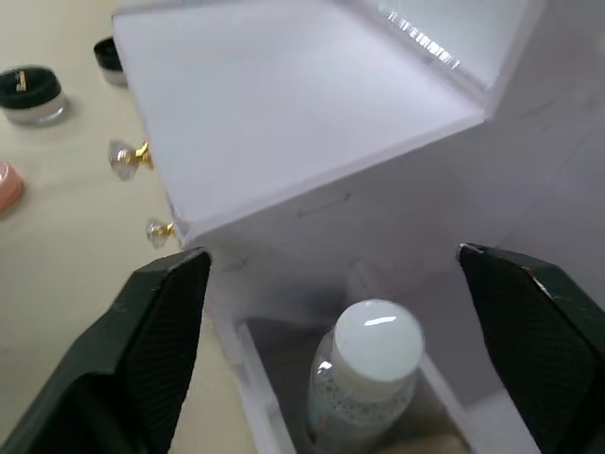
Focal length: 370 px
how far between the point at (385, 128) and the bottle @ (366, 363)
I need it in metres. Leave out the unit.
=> 0.080
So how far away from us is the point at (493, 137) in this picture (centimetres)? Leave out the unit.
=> 13.0
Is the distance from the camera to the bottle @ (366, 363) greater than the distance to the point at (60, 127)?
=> No
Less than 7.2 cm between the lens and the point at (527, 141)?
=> No
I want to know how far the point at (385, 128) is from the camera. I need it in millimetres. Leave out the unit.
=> 130
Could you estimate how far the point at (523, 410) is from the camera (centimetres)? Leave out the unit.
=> 7.4
